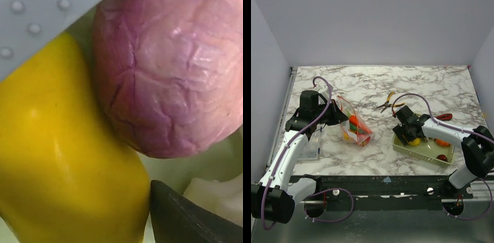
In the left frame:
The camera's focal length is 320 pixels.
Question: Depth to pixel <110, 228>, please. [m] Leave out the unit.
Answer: 0.113

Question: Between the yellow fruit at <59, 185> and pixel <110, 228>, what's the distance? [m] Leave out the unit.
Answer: 0.029

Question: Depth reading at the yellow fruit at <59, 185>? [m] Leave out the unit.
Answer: 0.098

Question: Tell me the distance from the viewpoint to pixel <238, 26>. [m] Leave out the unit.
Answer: 0.085

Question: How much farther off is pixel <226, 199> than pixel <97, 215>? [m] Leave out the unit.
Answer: 0.045

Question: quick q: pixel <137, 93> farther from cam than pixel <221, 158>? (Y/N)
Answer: N.

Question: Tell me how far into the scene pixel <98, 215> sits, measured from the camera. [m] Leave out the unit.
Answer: 0.108

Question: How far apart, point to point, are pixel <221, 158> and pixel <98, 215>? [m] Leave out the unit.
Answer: 0.106

